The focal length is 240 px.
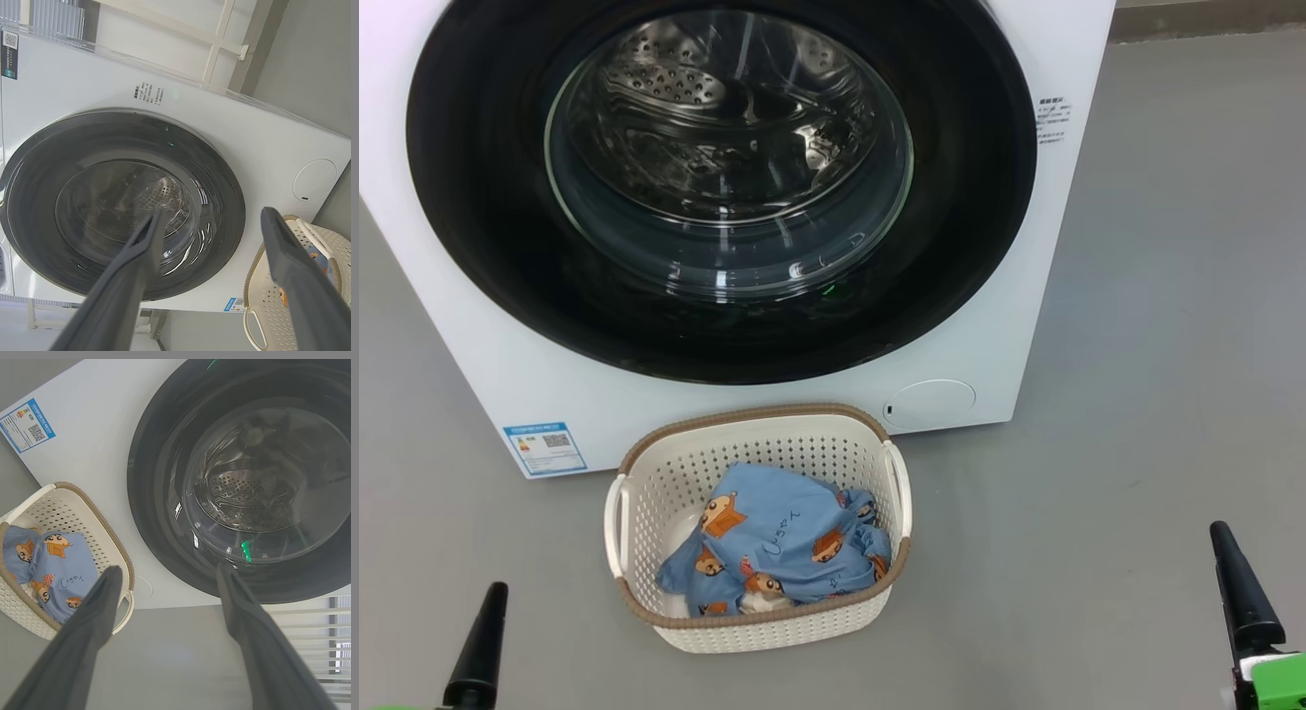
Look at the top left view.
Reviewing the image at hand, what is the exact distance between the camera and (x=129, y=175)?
527 mm

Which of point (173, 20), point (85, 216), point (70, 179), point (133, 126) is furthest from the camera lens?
point (173, 20)

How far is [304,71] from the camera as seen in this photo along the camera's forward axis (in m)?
0.782

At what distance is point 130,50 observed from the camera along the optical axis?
1124 millimetres

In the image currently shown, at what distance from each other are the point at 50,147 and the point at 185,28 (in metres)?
0.948

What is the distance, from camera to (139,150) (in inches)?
16.65

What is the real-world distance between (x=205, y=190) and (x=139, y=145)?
152mm

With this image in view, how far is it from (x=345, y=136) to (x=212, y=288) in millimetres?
508

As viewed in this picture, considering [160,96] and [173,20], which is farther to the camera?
[173,20]

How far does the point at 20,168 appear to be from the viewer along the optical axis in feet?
1.375

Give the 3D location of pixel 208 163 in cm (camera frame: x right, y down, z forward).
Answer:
(5.9, -2.1, 43.4)

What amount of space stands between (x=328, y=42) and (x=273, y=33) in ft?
1.406

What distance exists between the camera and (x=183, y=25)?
1.077 meters

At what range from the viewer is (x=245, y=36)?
45.69 inches

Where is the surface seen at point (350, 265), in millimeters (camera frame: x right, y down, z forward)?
(291, 151, 374)

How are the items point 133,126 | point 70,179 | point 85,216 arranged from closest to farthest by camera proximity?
point 133,126 → point 70,179 → point 85,216

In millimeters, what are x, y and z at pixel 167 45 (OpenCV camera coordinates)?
(-38, -603, 1128)

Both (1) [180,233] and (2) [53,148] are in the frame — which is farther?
(1) [180,233]

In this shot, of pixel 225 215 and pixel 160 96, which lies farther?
pixel 225 215

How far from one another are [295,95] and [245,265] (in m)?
0.594

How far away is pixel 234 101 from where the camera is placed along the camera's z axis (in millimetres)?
427

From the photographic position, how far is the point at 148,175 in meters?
0.531

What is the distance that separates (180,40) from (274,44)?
430 mm
